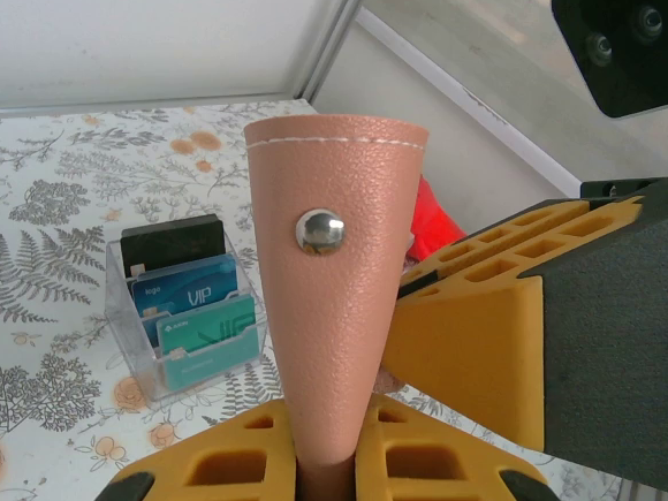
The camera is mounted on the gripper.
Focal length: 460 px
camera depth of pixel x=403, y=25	0.779 meters.
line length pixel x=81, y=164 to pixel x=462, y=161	0.580 meters.
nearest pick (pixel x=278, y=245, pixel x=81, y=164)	Pixel x=278, y=245.
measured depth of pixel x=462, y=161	0.779 meters.
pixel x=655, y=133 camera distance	0.608 meters.
